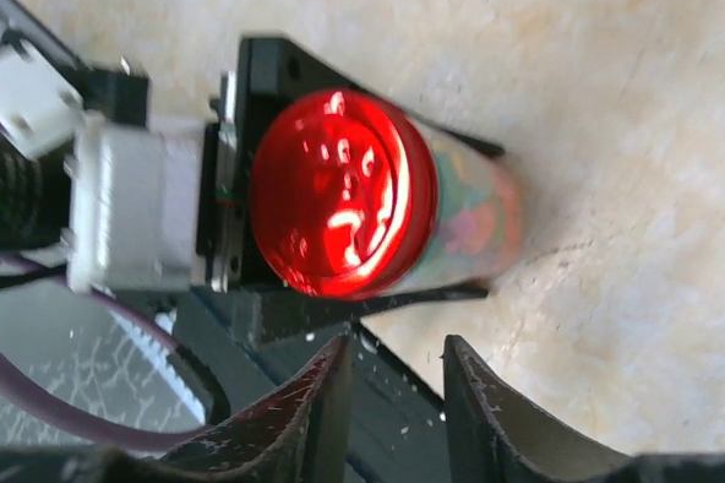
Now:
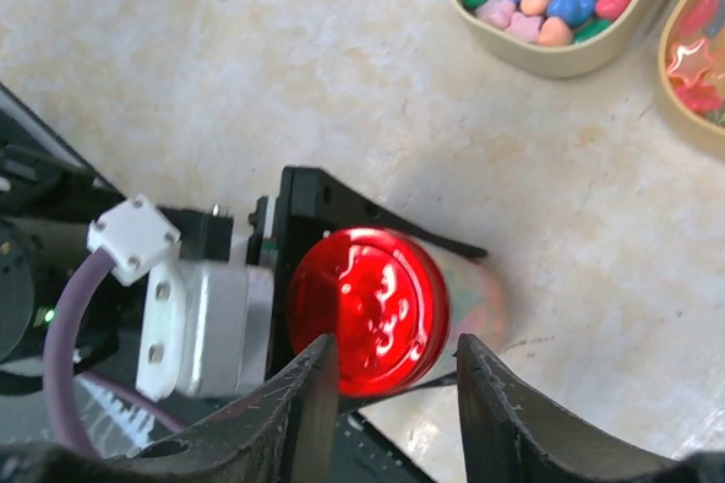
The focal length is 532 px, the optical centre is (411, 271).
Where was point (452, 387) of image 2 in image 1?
[473, 305]
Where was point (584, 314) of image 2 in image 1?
[629, 214]
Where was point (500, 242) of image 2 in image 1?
[527, 134]
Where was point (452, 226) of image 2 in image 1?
[474, 118]
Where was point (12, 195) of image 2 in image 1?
out of view
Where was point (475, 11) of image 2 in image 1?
out of view
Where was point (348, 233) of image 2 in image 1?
moved
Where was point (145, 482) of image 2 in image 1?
on the gripper
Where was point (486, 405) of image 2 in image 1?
on the gripper
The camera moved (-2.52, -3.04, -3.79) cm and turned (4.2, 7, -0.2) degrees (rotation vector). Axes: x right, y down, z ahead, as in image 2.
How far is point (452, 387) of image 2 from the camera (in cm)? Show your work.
Match in image 1: (473, 305)
Lens distortion: small
Without the rotation = (473, 305) rotated by (-4.2, -7, 0.2) degrees = (408, 344)
Disparity in x = 408 - 452 = -44 px
Pixels from centre = 408 - 411 = -3 px
Depth = (focal length · move right - pixels from centre · move ahead) / disparity = (532 · (-2.52) - (-3) · (-3.79)) / (-44) = (-1340.64 - 11.37) / (-44) = -1352.01 / (-44) = 30.7 cm
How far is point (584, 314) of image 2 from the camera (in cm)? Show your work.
Match in image 1: (629, 214)
Lens distortion: small
Without the rotation = (629, 214) rotated by (-4.2, -7, 0.2) degrees = (556, 255)
Disparity in y = 255 - 314 = -59 px
Pixels from centre = 255 - 271 = -16 px
Depth = (focal length · move down - pixels from centre · move ahead) / disparity = (532 · (-3.04) - (-16) · (-3.79)) / (-59) = (-1617.28 - 60.64) / (-59) = -1677.92 / (-59) = 28.4 cm
